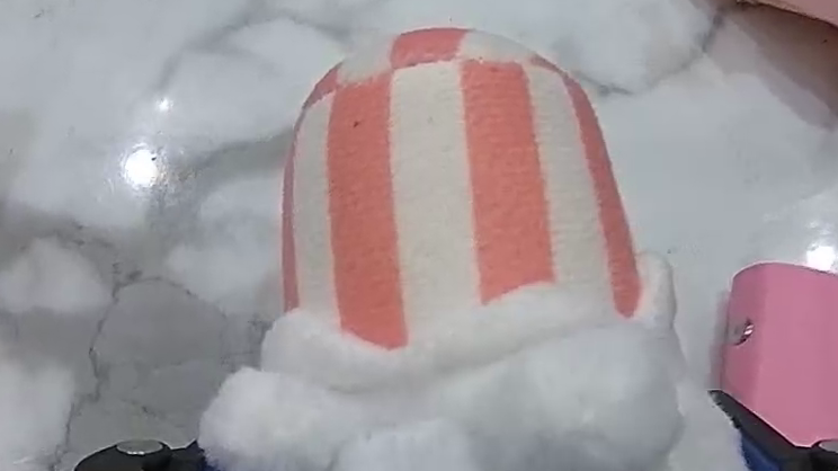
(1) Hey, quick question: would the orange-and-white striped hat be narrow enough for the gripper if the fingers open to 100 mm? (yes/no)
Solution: Yes
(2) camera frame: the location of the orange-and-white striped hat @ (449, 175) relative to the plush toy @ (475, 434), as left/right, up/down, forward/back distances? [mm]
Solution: Left: 4 mm, up: 30 mm, forward: 15 mm
